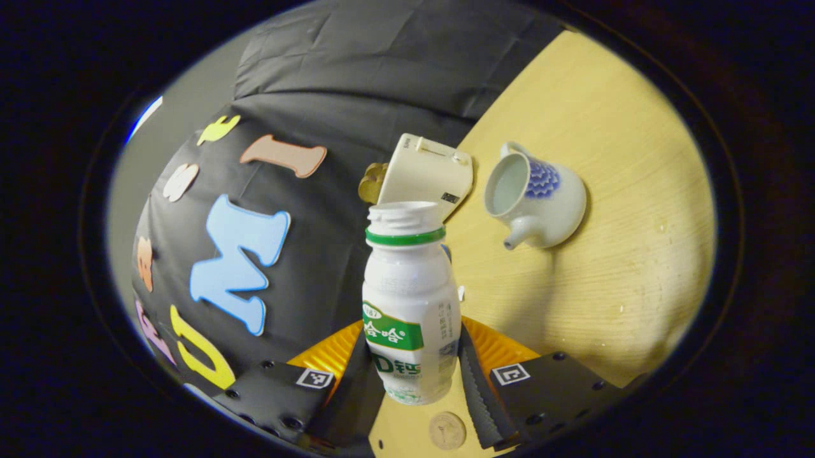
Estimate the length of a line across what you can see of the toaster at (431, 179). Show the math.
True size ≈ 16.2 cm
Opposite edges: (387, 166), (470, 191)
Size in the image = √((470 − 387)² + (191 − 166)²) = 87 px
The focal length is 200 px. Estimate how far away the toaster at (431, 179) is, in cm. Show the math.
Distance from the camera = focal length × true size ÷ size in the image = 200 × 16.2 ÷ 87 = 37.2 cm
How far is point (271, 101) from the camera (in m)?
0.576
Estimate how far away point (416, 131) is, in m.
0.527
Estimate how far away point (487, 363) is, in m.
0.074
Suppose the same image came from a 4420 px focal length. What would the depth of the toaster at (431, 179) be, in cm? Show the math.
Distance from the camera = focal length × true size ÷ size in the image = 4420 × 16.2 ÷ 87 = 823.0 cm
